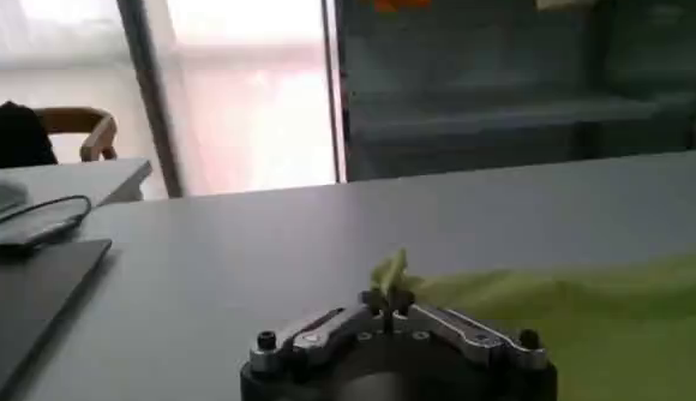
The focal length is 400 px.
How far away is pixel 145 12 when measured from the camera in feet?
4.758

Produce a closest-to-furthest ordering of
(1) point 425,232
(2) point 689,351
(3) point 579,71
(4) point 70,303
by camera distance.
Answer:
1. (2) point 689,351
2. (4) point 70,303
3. (1) point 425,232
4. (3) point 579,71

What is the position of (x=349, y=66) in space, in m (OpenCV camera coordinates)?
(0.008, -0.452, 1.337)

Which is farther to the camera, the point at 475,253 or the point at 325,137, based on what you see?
the point at 325,137

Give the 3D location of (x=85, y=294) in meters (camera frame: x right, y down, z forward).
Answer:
(-0.221, 0.080, 0.340)

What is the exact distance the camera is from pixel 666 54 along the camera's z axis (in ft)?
3.566

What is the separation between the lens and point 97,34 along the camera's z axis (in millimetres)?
1481

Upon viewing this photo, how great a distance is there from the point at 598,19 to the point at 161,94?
161.5 cm

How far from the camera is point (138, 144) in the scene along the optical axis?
165.1cm

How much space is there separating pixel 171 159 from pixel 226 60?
467mm

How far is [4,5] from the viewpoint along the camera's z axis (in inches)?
56.24

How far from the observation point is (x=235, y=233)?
1.385ft

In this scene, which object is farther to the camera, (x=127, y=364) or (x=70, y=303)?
(x=70, y=303)

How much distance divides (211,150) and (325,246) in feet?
4.624

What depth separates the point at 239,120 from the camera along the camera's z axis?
5.294 feet

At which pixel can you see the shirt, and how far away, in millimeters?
(600,323), 237 millimeters

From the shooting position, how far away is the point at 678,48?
1050 millimetres

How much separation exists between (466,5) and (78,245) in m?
1.308
